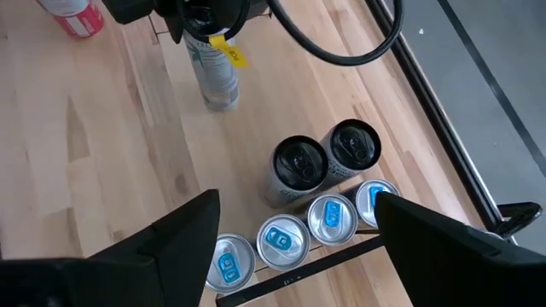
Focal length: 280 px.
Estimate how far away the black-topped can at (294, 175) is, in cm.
26.0
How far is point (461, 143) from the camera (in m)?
0.518
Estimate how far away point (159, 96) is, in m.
0.471
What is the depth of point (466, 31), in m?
1.817
